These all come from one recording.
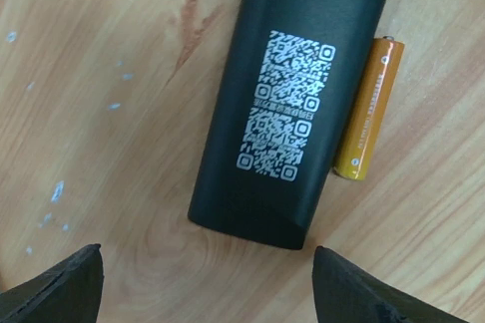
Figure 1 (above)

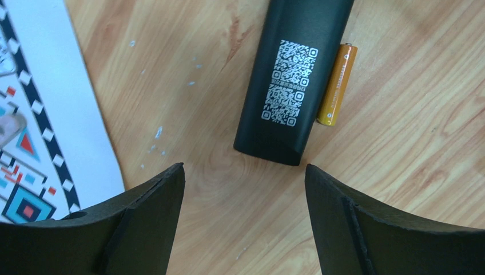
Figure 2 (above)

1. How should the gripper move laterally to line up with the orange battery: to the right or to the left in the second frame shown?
right
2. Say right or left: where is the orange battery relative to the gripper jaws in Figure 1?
right
